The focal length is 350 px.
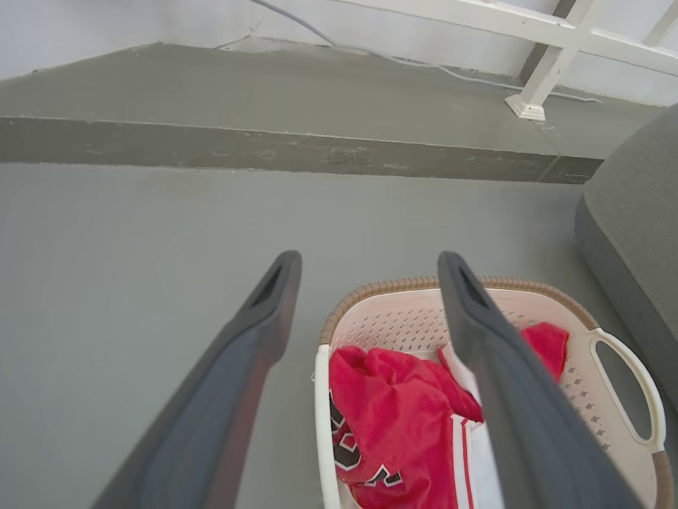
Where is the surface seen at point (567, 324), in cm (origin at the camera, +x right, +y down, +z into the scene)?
(23.9, 7.3, 34.5)

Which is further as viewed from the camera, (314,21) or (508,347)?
(314,21)

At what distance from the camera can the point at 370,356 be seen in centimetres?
33.1

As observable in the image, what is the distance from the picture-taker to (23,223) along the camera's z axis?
1.404 feet

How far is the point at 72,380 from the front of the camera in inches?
13.57

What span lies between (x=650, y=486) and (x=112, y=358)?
1.665 feet

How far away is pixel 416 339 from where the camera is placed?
37.3 centimetres

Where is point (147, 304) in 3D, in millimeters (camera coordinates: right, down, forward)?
(-220, 57, 403)

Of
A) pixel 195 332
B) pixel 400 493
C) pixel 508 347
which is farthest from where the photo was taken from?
pixel 195 332

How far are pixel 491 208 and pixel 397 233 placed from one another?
0.21 m

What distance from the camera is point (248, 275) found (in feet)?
1.47

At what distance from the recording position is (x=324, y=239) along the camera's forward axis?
503 millimetres

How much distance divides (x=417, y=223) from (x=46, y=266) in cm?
49.6

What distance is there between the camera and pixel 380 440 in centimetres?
27.6

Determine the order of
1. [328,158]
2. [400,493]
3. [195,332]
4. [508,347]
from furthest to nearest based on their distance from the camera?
[328,158], [195,332], [400,493], [508,347]

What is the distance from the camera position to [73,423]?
32.5 cm

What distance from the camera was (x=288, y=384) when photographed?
381 mm

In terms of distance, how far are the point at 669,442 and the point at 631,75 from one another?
3.096ft

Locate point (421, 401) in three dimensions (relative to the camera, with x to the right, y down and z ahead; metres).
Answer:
(0.072, 0.130, 0.301)

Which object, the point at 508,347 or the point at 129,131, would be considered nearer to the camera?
the point at 508,347

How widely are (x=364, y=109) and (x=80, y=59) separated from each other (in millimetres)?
454

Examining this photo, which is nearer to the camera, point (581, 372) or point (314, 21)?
point (581, 372)

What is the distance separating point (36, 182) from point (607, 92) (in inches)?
50.76
